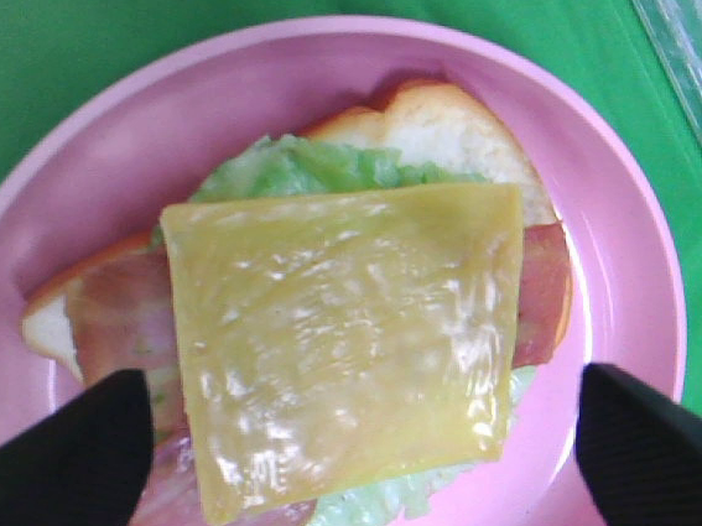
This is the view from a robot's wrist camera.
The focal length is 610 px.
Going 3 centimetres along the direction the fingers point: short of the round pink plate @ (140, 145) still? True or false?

True

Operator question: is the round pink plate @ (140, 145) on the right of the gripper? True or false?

False

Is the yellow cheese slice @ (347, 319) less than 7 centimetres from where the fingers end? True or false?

True

